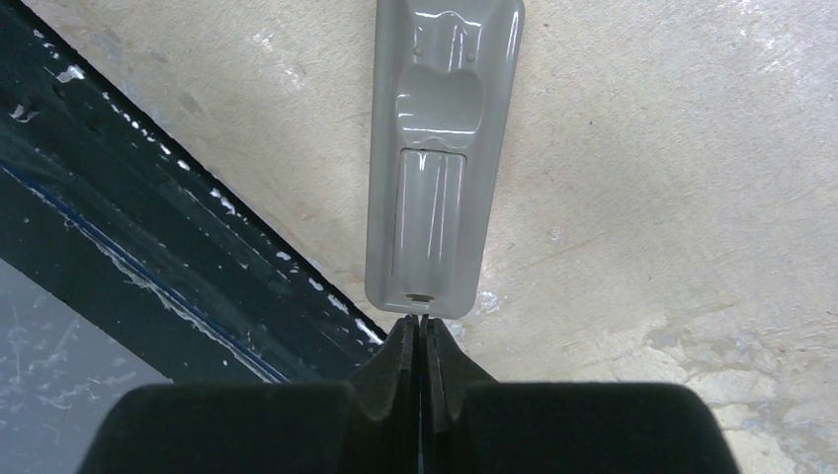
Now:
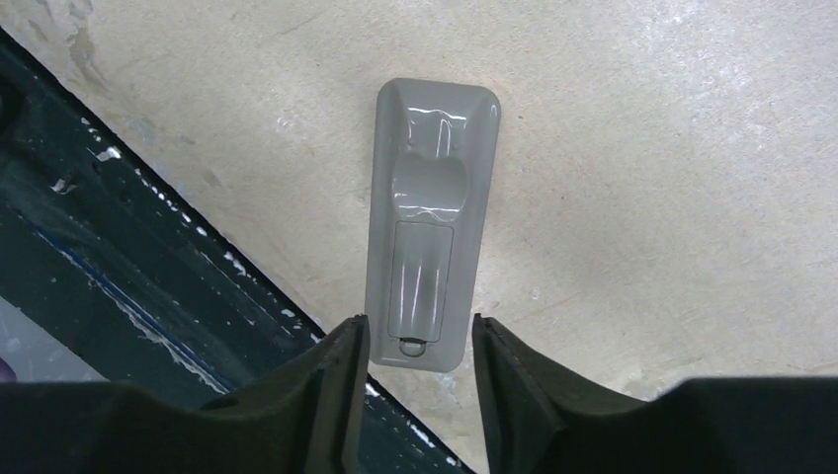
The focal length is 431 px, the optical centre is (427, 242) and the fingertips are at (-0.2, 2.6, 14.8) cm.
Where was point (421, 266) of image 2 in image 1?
[428, 202]
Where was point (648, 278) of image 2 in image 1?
[682, 217]
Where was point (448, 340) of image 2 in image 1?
[458, 285]
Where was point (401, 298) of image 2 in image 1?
[405, 237]
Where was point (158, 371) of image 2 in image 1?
[149, 318]
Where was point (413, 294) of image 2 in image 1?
[420, 234]
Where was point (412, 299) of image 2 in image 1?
[418, 240]
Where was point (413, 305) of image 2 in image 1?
[420, 247]
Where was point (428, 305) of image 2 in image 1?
[436, 247]
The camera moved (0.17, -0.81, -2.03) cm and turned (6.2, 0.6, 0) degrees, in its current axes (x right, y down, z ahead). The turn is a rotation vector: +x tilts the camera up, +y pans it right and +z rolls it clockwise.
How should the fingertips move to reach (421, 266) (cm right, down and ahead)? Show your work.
Match in image 1: (428, 202)
Lens distortion: small
Without the rotation = (428, 202) rotated by (-6.2, -0.6, 0) degrees = (423, 249)
Disparity in y = 249 - 266 = -17 px
Pixels from centre = 249 - 242 = 7 px
Depth = (focal length * move down - pixels from centre * move ahead) / disparity = (431 * (-0.81) - 7 * (-2.03)) / (-17) = (-349.11 - (-14.21)) / (-17) = -334.9 / (-17) = 19.7 cm
Right of the camera = (x - centre x) * depth / focal length = (421 - 427) * 19.7 / 431 = -0.3 cm
Down from the camera = (y - centre y) * depth / focal length = (266 - 242) * 19.7 / 431 = 1.1 cm
From the fingertips = (right, down, depth) - fingertips = (-0.3, 1.1, 19.7) - (-0.2, 2.6, 14.8) = (-0.1, -1.5, 4.9) cm
Would closing now pinch that exact spot? no
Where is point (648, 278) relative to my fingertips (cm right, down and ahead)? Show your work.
Match in image 1: (682, 217)
Lens distortion: small
Without the rotation = (682, 217) rotated by (-6.2, -0.6, 0) degrees = (676, 264)
Disparity in x = 676 - 648 = 28 px
Pixels from centre = 676 - 427 = 249 px
Depth = (focal length * move right - pixels from centre * move ahead) / disparity = (431 * 0.17 - 249 * (-2.03)) / 28 = (73.27 - (-505.47)) / 28 = 578.74 / 28 = 20.7 cm
Right of the camera = (x - centre x) * depth / focal length = (648 - 427) * 20.7 / 431 = 10.6 cm
Down from the camera = (y - centre y) * depth / focal length = (278 - 242) * 20.7 / 431 = 1.7 cm
From the fingertips = (right, down, depth) - fingertips = (10.6, 1.7, 20.7) - (-0.2, 2.6, 14.8) = (10.8, -0.9, 5.9) cm
Would closing now pinch that exact spot? no
